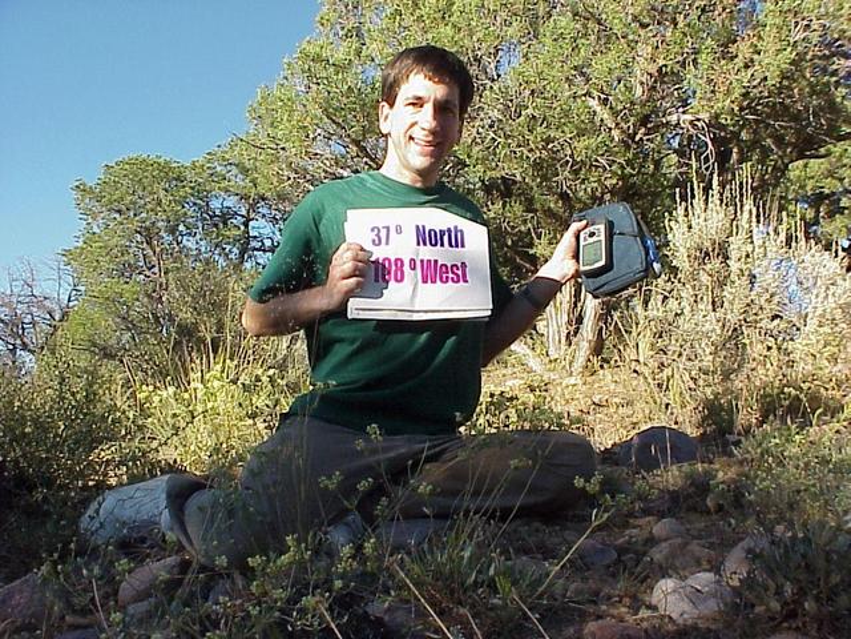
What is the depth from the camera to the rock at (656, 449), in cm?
290.4
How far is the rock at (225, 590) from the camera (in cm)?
160.4
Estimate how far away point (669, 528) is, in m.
2.033
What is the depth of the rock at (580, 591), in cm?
162.5
